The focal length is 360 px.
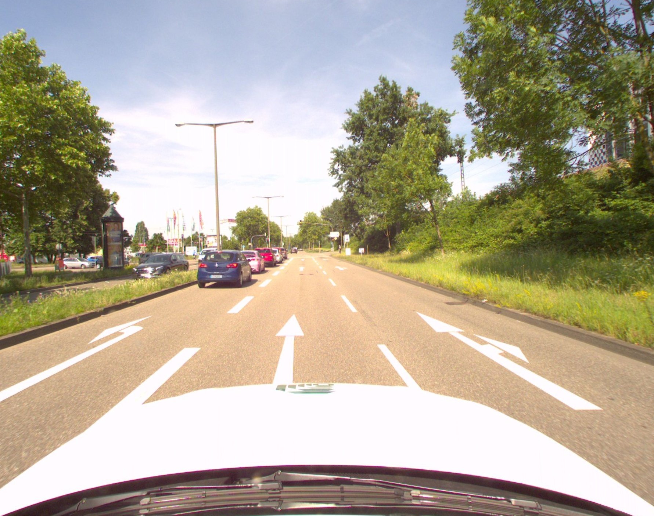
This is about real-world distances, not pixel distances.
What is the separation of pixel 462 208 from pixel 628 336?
30.1m

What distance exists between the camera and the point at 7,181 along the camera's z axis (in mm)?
20650

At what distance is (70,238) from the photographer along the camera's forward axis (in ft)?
227

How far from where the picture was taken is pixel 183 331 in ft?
21.1

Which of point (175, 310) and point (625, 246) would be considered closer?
point (175, 310)

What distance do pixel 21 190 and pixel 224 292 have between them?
729 inches

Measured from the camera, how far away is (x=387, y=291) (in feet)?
40.2

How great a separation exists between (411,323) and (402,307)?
1.80 meters

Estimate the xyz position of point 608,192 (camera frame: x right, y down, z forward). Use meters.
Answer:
(12.94, -3.00, 17.52)

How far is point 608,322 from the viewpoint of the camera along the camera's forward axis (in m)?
5.77

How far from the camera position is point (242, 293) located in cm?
1192

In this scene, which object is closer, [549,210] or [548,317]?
[548,317]

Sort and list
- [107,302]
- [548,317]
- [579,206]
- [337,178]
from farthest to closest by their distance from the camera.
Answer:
[337,178] → [579,206] → [107,302] → [548,317]

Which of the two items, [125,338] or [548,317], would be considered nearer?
[125,338]

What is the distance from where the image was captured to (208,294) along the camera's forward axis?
11.8m

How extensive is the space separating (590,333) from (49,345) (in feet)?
27.6

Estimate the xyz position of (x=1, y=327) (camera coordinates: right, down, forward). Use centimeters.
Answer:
(-546, 116, 559)

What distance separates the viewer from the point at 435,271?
14452 millimetres

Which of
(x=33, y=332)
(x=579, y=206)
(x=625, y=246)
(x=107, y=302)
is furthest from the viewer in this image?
(x=579, y=206)

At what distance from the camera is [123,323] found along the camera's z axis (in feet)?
23.0

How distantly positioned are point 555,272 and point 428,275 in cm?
394

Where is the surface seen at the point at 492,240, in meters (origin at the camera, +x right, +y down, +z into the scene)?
(9.54, -1.04, 21.60)

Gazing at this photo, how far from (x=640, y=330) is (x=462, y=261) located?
1275 cm
